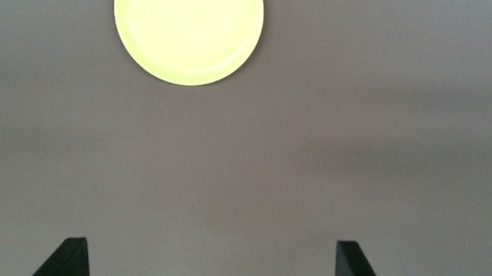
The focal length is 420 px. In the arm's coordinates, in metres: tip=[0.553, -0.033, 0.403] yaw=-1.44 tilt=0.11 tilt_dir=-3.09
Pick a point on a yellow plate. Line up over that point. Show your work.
Yellow plate: pixel (189, 1)
Where the gripper would land: (235, 73)
Gap right in the picture ≈ -0.056 m
Gap up in the picture ≈ 0.093 m
Picture right, in the arm's axes = (cos(yaw), sin(yaw)) = (cos(-1.44), sin(-1.44)) = (0.130, -0.991)
Picture up, in the arm's axes = (-sin(yaw), cos(yaw)) = (0.991, 0.130)
Move = gap right × picture right + gap up × picture up = -0.056 × (0.130, -0.991) + 0.093 × (0.991, 0.130) = (0.085, 0.068) m
Target = tip + move = (0.553, -0.033) + (0.085, 0.068) = (0.638, 0.035) m
Length of the move = √(0.085² + 0.068²) = 0.109 m
Lined up before moving (within 0.02 m)? 0.109 ≥ 0.02, so no
